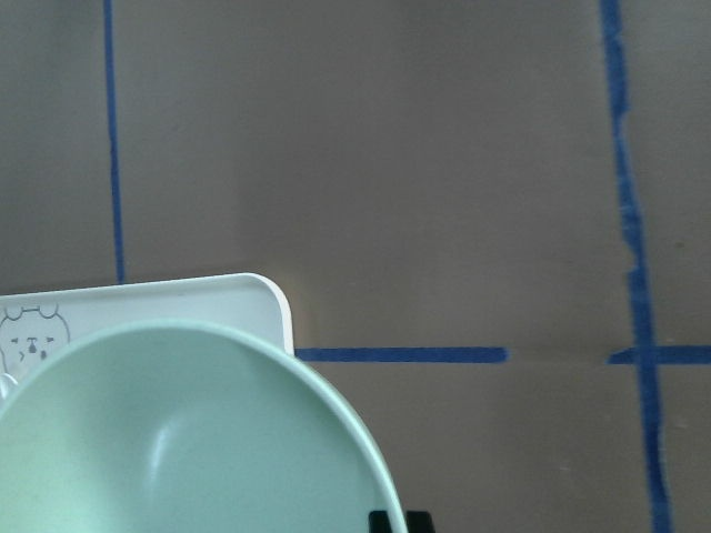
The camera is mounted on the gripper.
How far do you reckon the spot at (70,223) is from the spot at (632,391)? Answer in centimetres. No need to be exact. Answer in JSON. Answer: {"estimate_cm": 47}
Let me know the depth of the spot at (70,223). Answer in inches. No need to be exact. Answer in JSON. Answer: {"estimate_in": 19}
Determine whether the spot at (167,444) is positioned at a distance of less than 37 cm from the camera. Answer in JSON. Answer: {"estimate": true}
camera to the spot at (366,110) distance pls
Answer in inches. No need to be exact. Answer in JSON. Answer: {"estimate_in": 14}
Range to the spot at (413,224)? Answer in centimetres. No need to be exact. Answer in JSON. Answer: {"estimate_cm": 33}
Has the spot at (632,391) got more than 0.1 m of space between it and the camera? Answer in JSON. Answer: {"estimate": true}
